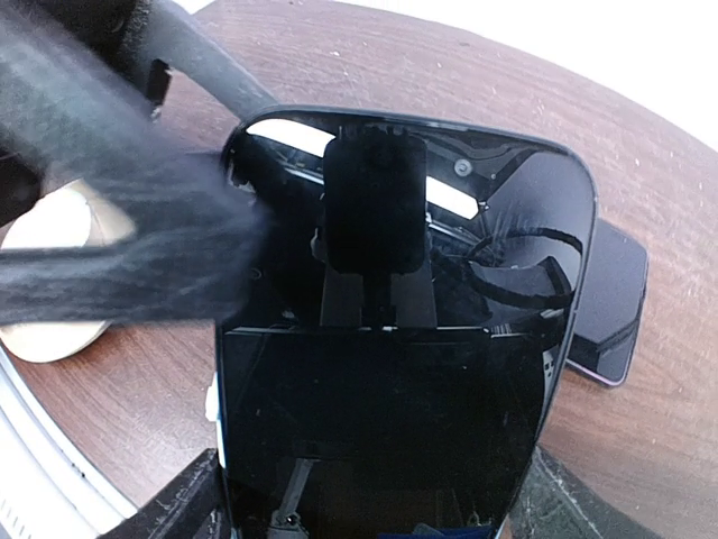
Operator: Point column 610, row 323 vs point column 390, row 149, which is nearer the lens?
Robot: Point column 390, row 149
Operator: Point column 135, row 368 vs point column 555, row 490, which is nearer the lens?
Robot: Point column 555, row 490
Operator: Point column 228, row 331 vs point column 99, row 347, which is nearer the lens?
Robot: Point column 228, row 331
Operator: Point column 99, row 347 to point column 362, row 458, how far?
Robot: Approximately 29.5 cm
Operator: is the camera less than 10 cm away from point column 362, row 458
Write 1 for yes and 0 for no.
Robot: 1
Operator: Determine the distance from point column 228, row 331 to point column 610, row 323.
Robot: Approximately 29.6 cm
